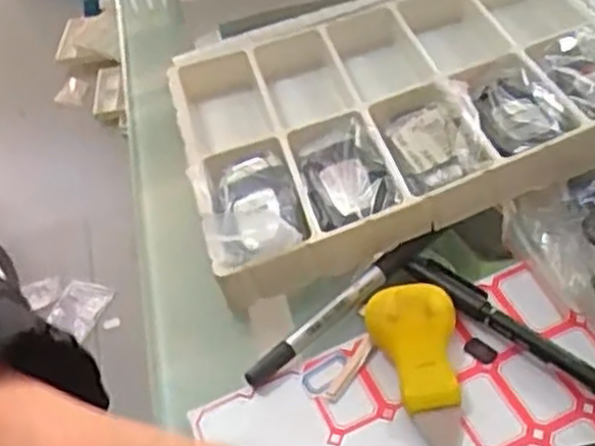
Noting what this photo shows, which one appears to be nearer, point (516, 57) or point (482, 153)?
point (482, 153)

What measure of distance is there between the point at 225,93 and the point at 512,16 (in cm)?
19.3

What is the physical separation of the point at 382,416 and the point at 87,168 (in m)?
1.704

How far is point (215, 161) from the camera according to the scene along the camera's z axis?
431 mm

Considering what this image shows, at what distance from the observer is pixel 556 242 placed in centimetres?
36.2

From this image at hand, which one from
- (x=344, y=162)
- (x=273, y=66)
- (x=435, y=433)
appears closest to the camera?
(x=435, y=433)

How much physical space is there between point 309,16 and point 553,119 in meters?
0.202

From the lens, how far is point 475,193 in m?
0.372

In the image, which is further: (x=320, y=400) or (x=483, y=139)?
(x=483, y=139)

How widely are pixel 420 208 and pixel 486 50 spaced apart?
12.5 cm

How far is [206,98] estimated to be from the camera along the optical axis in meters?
0.499

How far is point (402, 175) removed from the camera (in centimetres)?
39.4

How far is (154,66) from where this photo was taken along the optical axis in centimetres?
59.7

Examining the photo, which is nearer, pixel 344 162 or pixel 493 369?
pixel 493 369

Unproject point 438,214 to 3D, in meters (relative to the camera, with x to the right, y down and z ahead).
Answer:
(0.067, -0.004, 0.377)

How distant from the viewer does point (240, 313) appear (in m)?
0.385

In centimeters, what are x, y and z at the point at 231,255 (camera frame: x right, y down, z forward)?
(-3.1, 1.5, 37.9)

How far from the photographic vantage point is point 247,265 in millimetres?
373

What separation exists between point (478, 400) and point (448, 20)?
263 millimetres

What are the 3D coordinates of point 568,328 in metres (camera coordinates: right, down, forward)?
(0.121, 0.047, 0.351)

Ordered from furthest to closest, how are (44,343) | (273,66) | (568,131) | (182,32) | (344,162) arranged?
(182,32) > (273,66) > (344,162) > (568,131) > (44,343)

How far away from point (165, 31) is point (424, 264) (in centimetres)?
29.5

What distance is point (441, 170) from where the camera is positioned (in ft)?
1.267
